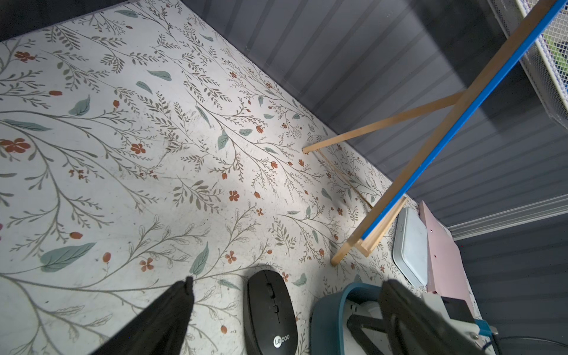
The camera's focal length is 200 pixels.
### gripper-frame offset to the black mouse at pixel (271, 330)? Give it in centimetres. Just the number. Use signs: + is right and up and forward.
-1.3, -14.2, 5.7

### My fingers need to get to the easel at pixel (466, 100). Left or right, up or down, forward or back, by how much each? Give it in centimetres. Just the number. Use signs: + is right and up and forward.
17.4, 6.4, 13.7

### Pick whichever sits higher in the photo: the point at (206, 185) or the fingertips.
the point at (206, 185)

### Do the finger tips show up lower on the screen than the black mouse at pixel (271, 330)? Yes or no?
no

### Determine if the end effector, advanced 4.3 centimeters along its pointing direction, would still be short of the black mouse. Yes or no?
yes

